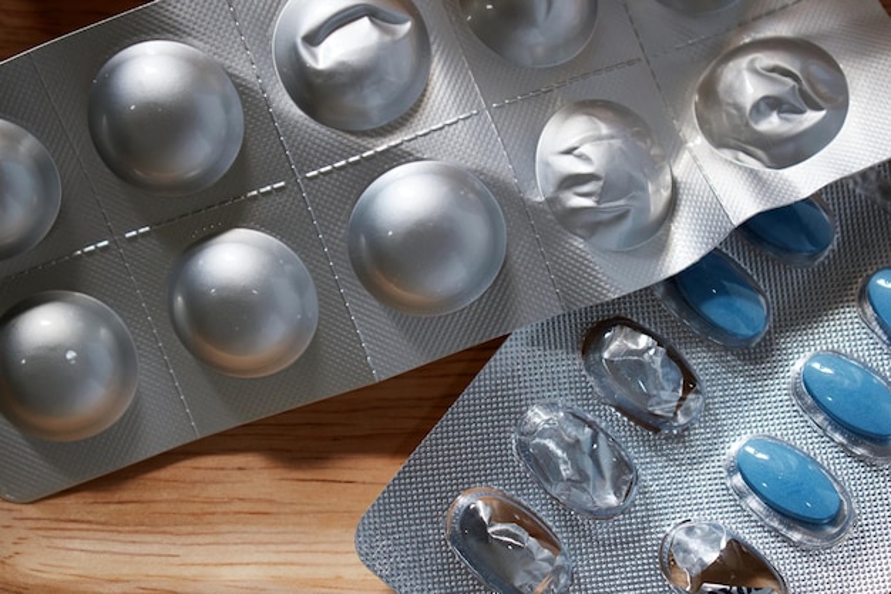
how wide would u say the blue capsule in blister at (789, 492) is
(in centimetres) About 0.8cm
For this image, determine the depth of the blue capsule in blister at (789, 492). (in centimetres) About 17.2cm
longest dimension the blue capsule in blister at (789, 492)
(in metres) About 0.014m
